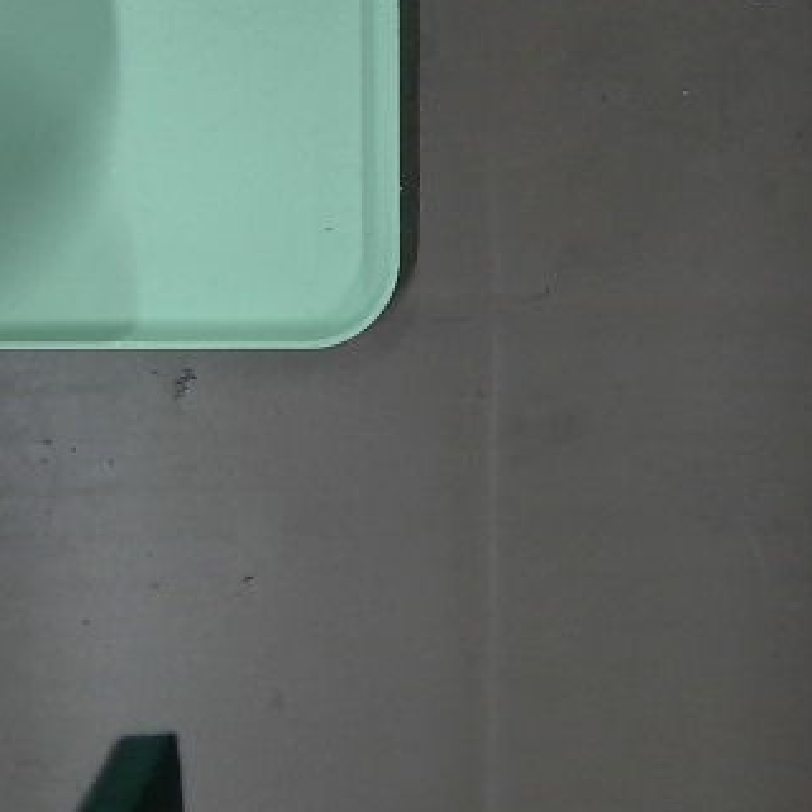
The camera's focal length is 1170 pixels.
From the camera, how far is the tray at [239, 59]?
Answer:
roughly 441 millimeters
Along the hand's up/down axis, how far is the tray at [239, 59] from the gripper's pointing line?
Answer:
up 135 millimeters
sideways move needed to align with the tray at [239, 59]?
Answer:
left 91 millimeters
